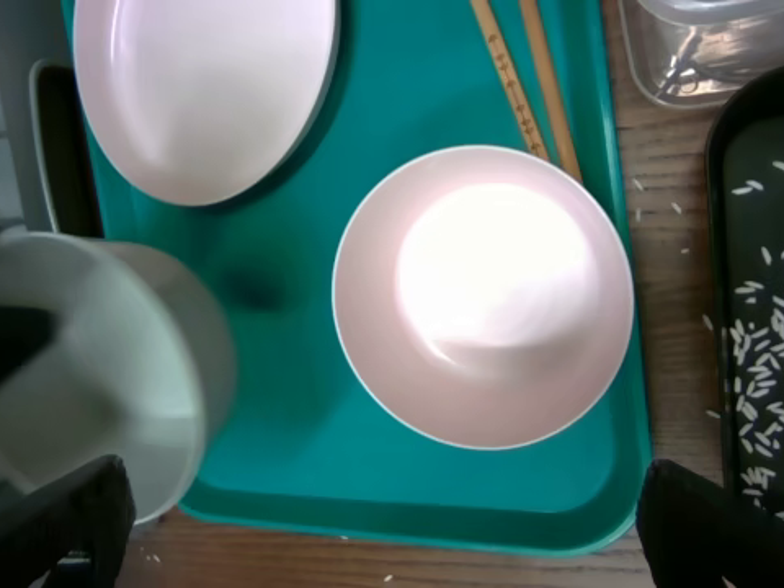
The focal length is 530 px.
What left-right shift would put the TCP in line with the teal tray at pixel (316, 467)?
1.6 inches left
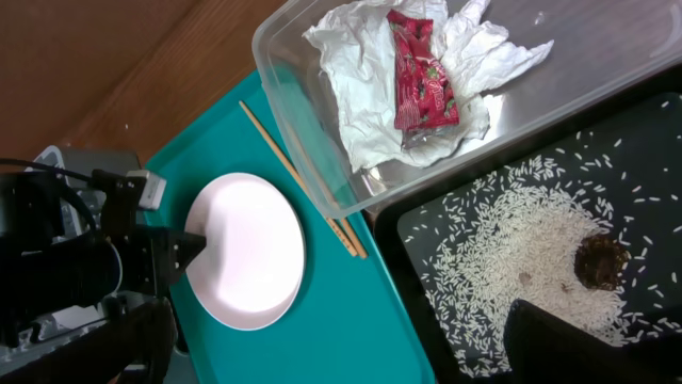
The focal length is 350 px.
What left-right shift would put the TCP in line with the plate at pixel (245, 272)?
4.6 inches left
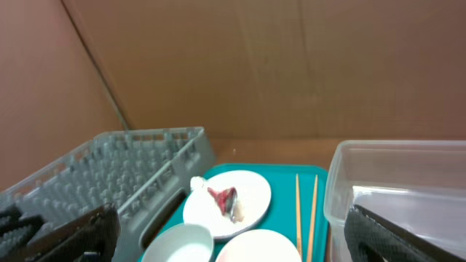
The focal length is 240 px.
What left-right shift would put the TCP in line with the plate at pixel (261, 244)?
1.7 inches right
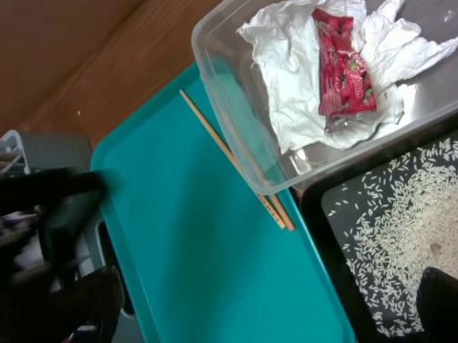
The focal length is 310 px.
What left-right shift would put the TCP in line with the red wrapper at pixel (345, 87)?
2.8 inches right
